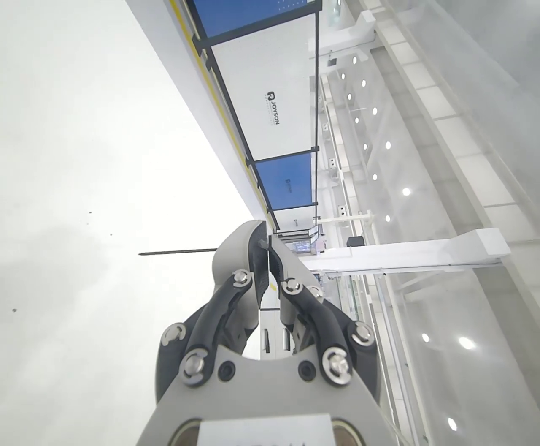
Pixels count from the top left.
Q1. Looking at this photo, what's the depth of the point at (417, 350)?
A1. 416.6 centimetres

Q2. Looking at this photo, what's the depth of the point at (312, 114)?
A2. 205.5 centimetres

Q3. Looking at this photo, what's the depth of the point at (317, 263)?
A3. 403.8 centimetres

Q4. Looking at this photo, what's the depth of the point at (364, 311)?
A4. 530.9 centimetres

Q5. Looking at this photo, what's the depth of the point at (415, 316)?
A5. 426.7 centimetres

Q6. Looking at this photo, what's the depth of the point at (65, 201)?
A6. 16.8 centimetres

